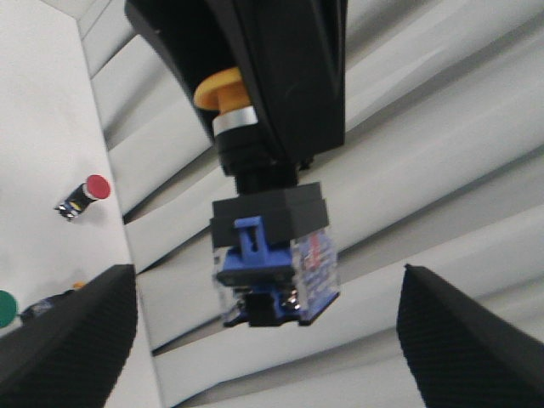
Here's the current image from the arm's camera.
pixel (154, 278) camera depth:
65.6cm
viewer distance to pixel (312, 240):
11.7cm
pixel (154, 278) to pixel (312, 240) dist:
58.5cm
est. distance pixel (82, 116) to pixel (26, 89):
9.5cm
